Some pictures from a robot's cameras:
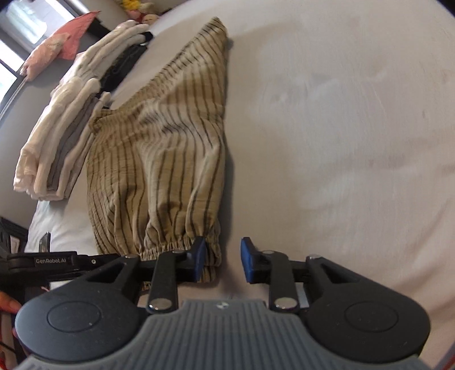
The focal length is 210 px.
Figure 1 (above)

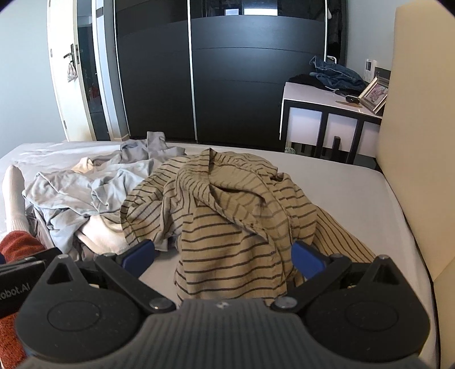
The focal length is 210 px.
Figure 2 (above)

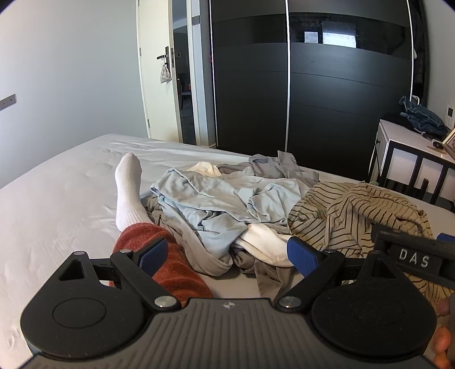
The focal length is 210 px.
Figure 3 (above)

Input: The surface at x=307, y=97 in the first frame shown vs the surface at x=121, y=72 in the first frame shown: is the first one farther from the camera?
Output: No
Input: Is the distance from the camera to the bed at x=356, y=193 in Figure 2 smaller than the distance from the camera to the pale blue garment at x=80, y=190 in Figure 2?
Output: No
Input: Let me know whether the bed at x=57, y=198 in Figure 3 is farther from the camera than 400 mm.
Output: Yes
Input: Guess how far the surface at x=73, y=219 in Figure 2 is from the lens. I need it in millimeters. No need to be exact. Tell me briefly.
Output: Roughly 321 mm.
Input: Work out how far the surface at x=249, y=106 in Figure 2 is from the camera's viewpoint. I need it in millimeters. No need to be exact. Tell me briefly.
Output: Estimated at 1517 mm.
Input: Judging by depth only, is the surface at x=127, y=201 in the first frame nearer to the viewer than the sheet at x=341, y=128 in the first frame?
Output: No
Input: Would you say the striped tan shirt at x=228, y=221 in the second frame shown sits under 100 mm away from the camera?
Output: No
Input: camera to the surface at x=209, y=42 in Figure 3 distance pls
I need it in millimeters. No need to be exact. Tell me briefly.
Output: Maybe 1669 mm.
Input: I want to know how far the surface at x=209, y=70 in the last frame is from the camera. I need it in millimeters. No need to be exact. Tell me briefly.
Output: The surface at x=209, y=70 in the last frame sits about 1809 mm away.
